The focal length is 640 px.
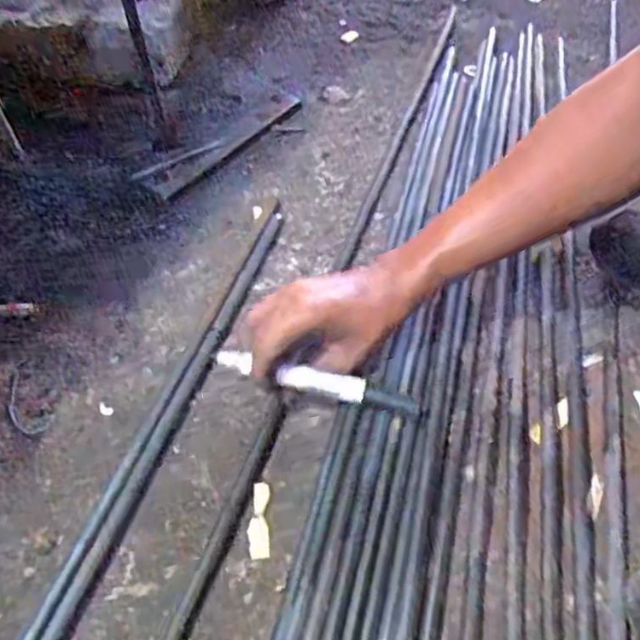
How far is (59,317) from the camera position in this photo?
0.572 meters

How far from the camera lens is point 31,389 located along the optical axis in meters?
0.533

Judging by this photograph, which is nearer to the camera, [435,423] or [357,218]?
[435,423]

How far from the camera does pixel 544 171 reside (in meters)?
0.432

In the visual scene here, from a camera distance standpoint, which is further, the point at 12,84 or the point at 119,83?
the point at 119,83

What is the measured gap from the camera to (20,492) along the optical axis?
0.485m

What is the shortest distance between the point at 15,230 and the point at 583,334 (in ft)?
1.707

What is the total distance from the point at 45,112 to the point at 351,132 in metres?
0.319

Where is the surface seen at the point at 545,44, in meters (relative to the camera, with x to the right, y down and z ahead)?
(0.298, -0.363, 0.826)

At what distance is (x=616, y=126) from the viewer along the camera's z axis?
1.328ft

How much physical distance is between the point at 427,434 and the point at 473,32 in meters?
0.605

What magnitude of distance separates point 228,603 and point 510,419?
248 mm

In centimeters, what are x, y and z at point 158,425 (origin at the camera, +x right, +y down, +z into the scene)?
(-12.7, 8.3, 50.8)

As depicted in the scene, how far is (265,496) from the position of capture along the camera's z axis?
1.552 feet

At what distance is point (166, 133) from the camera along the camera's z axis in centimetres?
68.6

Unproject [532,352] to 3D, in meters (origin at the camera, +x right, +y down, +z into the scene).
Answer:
(0.180, 0.028, 0.537)

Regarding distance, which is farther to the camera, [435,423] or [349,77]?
[349,77]

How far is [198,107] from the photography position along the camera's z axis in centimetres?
73.8

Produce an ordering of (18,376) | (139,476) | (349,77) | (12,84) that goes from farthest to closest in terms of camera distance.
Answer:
(349,77)
(12,84)
(18,376)
(139,476)

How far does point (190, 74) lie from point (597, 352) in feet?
1.776

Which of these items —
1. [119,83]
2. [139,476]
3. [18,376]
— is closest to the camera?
[139,476]

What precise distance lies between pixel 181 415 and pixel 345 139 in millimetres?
370

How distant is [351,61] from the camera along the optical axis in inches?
31.61
